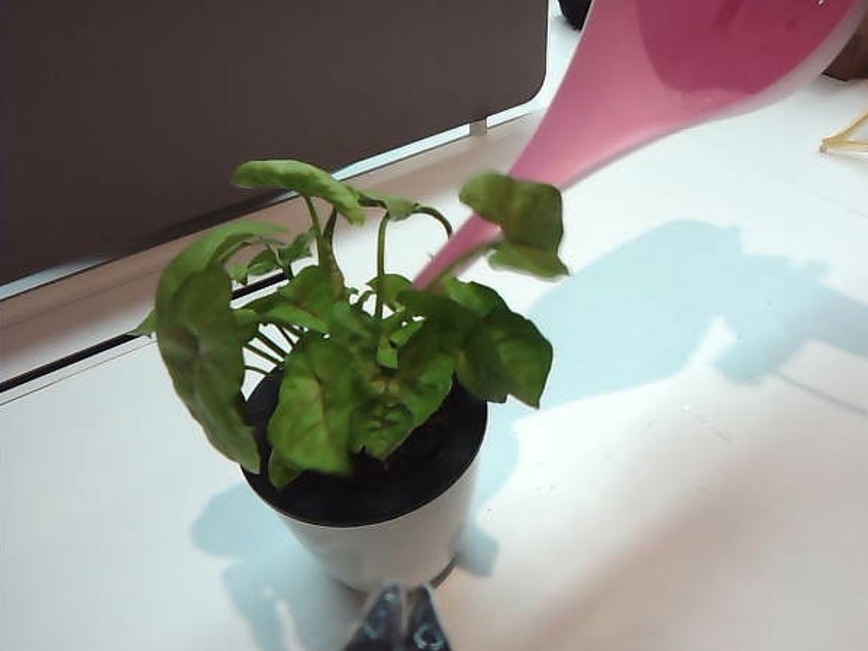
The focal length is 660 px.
Report fingertip-to-plant pot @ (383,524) range. Measure in cm.
Answer: 22.0 cm
